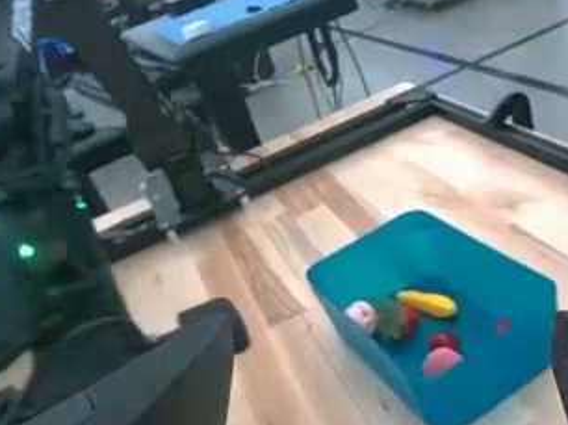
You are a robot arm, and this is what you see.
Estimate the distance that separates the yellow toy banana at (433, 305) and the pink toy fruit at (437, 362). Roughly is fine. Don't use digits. Eighty-one millimetres.
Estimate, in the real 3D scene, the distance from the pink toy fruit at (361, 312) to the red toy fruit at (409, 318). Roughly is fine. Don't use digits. Forty-two millimetres.
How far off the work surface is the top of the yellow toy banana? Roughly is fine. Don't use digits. Seventeen millimetres.
